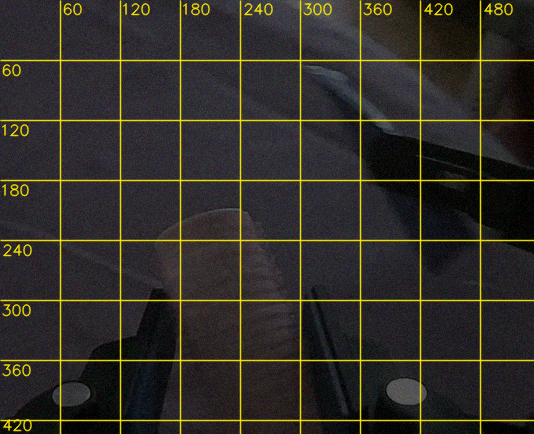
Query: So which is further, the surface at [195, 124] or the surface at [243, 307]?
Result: surface at [195, 124]
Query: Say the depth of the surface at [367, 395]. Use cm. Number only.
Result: 8.2
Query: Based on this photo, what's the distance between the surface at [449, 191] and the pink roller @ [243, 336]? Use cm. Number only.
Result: 7.7
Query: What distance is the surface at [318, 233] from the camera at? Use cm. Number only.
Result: 20.7
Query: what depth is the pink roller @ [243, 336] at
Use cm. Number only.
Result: 10.7
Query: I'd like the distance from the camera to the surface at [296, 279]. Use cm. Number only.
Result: 18.6
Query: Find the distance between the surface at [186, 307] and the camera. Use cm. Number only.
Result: 11.2
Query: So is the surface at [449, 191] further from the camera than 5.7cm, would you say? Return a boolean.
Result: true
